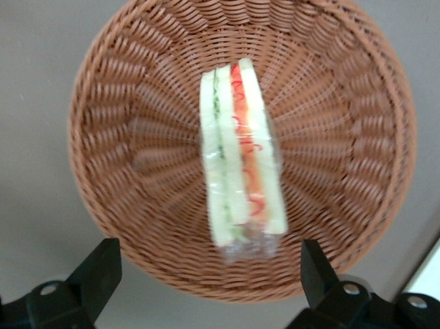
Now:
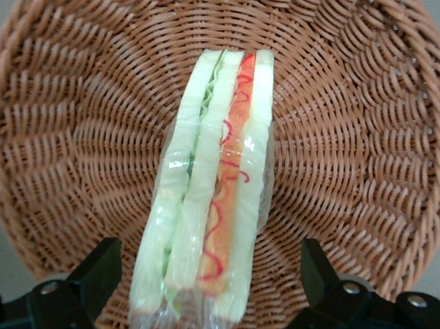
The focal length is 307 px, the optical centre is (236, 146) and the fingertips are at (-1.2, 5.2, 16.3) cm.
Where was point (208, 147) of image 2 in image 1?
[228, 137]
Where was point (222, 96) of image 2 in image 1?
[226, 101]
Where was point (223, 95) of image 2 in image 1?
[226, 99]
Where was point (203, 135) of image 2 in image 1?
[222, 131]
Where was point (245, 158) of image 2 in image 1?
[255, 136]
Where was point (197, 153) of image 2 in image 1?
[223, 143]
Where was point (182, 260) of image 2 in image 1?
[237, 208]
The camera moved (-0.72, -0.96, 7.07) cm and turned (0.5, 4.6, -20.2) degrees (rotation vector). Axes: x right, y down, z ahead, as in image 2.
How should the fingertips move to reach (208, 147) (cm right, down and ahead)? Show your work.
Same point in image 1: (228, 137)
Lens distortion: small
Without the rotation = (228, 137) rotated by (-0.5, -4.6, 20.2) degrees = (207, 133)
Shift in y = 133 - 147 = -14 px
Pixels from centre = 133 - 146 = -13 px
Depth = (focal length * move down - pixels from centre * move ahead) / shift = (307 * (-0.96) - (-13) * 7.07) / (-14) = (-294.72 - (-91.91)) / (-14) = -202.81 / (-14) = 14.5 cm
Right of the camera = (x - centre x) * depth / focal length = (208 - 236) * 14.5 / 307 = -1.3 cm
Down from the camera = (y - centre y) * depth / focal length = (147 - 146) * 14.5 / 307 = 0.0 cm
From the fingertips = (right, down, depth) - fingertips = (-1.3, 0.0, 14.5) - (-1.2, 5.2, 16.3) = (-0.1, -5.2, -1.8) cm
Would the fingertips close on that exact spot? no
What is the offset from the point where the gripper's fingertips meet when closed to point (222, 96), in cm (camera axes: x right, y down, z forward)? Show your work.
Same point in image 1: (226, 101)
Lens distortion: small
Without the rotation = (226, 101) rotated by (-0.5, -4.6, 20.2) degrees = (218, 99)
Shift in x = 218 - 222 = -4 px, too small to triangulate
Depth by eye: about 16.8 cm
Right of the camera = (x - centre x) * depth / focal length = (222 - 236) * 16.8 / 307 = -0.8 cm
Down from the camera = (y - centre y) * depth / focal length = (96 - 146) * 16.8 / 307 = -2.7 cm
From the fingertips = (right, down, depth) - fingertips = (-0.8, -2.7, 16.8) - (-1.2, 5.2, 16.3) = (0.4, -7.9, 0.5) cm
Would the fingertips close on that exact spot? no
